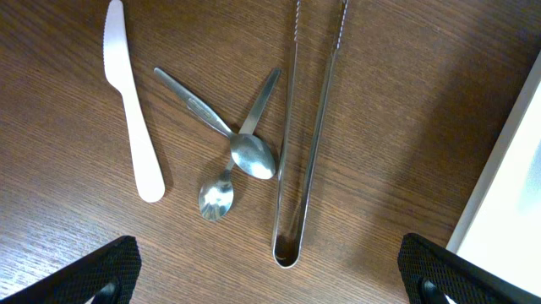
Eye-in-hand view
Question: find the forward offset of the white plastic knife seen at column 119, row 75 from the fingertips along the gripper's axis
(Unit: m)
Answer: 0.161 m.

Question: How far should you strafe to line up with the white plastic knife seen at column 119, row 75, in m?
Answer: Left: 0.126 m.

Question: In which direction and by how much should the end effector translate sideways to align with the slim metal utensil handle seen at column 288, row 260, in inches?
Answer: Right: 0.6 in.

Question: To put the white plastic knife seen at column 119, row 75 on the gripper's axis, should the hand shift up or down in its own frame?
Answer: Up.

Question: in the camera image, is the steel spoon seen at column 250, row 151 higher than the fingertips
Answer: Yes.

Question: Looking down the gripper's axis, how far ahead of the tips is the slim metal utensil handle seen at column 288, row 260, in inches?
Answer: 3.8 in.

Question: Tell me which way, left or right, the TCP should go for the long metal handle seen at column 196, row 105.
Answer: Left.

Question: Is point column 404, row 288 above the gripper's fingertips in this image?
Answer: No.

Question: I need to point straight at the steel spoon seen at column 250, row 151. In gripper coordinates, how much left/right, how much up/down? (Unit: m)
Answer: Left: 0.016 m / down: 0.024 m.

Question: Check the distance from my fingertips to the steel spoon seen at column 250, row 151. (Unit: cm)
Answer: 13.2 cm.

